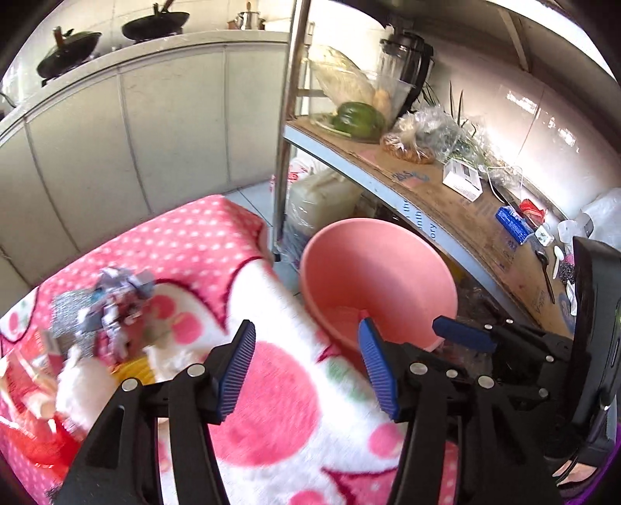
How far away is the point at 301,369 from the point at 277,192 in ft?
1.855

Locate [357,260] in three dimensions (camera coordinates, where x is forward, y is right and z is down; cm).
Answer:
(42.1, 8.7, -0.6)

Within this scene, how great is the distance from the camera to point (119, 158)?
611 mm

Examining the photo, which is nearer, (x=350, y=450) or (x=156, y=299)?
(x=350, y=450)

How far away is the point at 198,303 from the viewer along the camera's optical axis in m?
0.210

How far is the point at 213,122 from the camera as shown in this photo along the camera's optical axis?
780mm

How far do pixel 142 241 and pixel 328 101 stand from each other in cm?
46.1

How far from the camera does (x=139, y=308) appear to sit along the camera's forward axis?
6.40 inches

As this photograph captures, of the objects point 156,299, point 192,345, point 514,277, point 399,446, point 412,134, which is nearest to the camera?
point 399,446

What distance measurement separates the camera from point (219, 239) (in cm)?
25.2

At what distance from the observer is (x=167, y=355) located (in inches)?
6.83

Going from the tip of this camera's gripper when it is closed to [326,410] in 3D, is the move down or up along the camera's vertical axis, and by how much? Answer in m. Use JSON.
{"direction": "down", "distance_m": 0.079}

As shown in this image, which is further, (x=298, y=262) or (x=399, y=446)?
(x=298, y=262)

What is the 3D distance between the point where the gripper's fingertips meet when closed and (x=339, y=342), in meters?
0.123

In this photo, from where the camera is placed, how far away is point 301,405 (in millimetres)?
164

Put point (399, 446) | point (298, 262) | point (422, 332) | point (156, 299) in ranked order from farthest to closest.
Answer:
1. point (298, 262)
2. point (422, 332)
3. point (156, 299)
4. point (399, 446)

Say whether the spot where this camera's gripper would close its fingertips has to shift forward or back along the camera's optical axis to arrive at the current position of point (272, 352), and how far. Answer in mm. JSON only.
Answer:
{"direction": "forward", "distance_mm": 61}

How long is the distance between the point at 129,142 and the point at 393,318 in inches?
39.37

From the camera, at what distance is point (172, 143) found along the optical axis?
0.732 m

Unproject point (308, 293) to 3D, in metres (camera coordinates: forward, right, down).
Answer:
(0.270, 0.000, 0.033)

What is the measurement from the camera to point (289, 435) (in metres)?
0.147

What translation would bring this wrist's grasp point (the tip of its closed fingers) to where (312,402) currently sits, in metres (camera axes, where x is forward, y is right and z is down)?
(0.035, 0.003, 0.073)

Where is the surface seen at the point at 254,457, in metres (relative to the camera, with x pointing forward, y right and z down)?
(0.132, -0.040, 0.144)

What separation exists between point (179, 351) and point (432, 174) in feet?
1.530

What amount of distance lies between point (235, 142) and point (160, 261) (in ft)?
2.893

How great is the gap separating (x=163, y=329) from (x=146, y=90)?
0.840 meters
